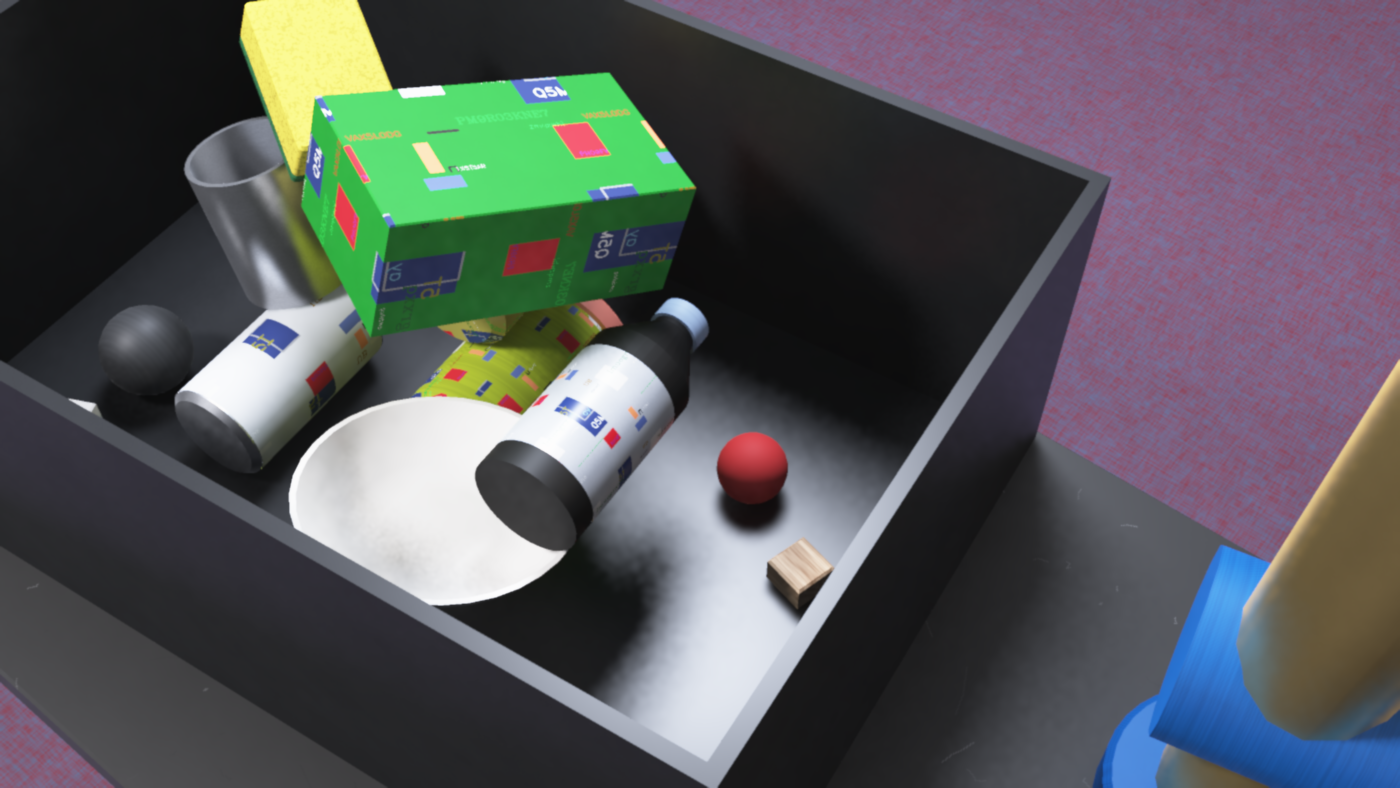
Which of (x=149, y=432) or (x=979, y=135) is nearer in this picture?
(x=979, y=135)

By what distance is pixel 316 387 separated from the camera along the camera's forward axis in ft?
3.057

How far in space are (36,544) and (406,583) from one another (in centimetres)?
23.3

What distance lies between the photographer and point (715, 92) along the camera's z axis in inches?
35.48

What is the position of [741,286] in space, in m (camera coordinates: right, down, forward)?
(0.027, -0.071, 1.011)

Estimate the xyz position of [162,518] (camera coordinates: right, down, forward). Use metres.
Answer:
(-0.250, 0.058, 0.713)

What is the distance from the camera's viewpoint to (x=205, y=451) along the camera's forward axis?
93.9 centimetres

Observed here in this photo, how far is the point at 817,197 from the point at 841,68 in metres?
1.784

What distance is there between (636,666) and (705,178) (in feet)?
1.003

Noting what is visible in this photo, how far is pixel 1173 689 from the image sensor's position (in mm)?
666

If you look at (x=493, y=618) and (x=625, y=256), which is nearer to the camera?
(x=625, y=256)

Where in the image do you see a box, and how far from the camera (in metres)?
[490, 198], 0.738 metres

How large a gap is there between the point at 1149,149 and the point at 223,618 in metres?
2.061

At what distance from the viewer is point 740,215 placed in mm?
964

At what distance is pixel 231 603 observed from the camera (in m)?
0.744

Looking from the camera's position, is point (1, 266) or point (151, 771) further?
point (1, 266)

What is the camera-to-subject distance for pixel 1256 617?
2.057ft

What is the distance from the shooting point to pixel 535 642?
868 mm

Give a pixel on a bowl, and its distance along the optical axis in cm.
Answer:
(416,500), 83.7 cm
